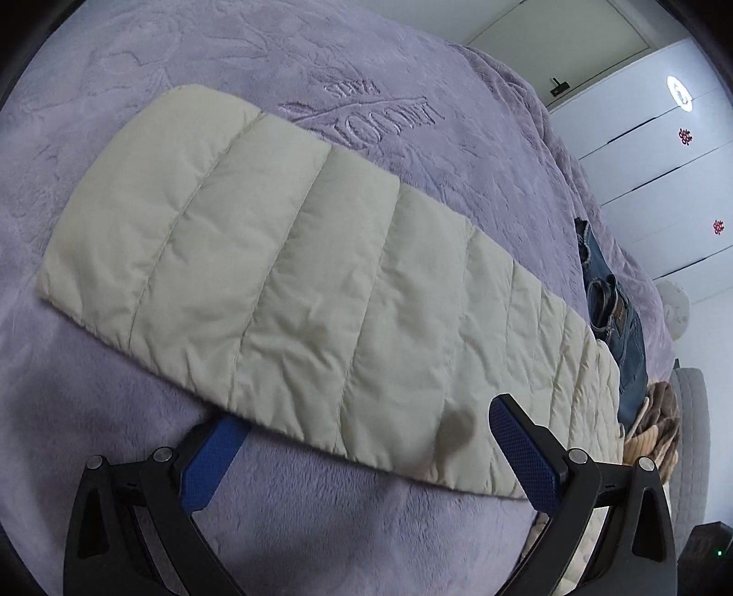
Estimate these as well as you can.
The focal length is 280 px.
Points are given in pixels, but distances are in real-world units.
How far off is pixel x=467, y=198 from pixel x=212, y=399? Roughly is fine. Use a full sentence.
The actual distance between pixel x=212, y=399 and pixel x=467, y=198 is close to 8 inches.
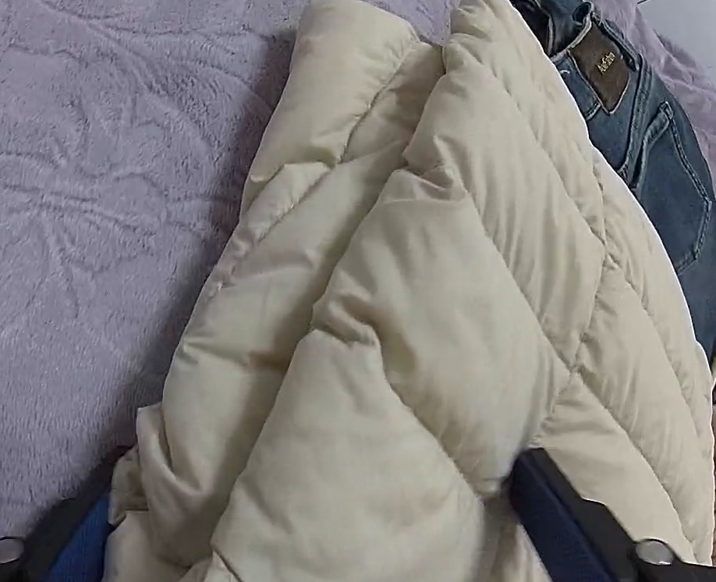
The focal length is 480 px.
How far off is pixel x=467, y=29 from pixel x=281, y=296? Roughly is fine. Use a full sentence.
The actual distance between pixel x=281, y=296 and pixel x=467, y=29 is close to 4 inches.
